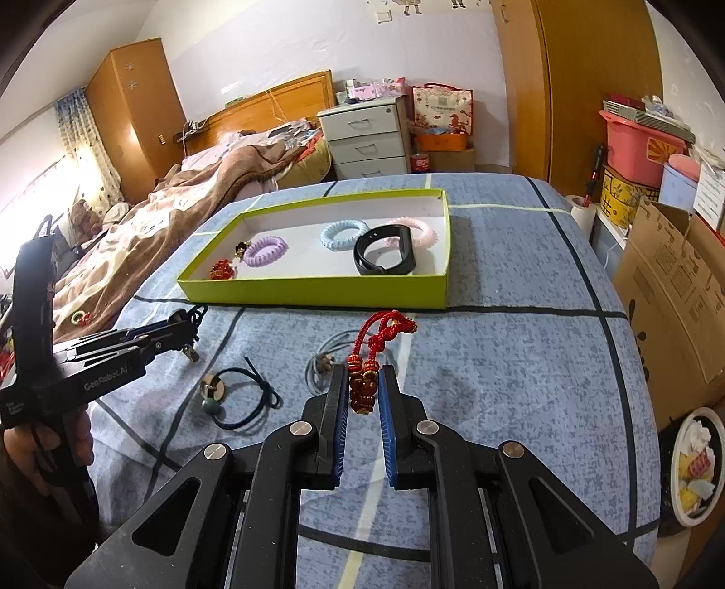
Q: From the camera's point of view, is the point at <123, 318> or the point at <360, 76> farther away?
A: the point at <360, 76>
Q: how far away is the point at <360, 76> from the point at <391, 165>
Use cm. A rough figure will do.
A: 73 cm
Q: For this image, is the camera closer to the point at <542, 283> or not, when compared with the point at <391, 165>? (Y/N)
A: Y
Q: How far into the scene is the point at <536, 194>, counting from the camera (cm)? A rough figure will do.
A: 30 cm
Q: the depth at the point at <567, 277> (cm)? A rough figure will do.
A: 19 cm
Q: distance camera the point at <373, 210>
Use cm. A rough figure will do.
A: 31 cm
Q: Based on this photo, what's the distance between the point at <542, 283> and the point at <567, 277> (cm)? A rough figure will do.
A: 3 cm
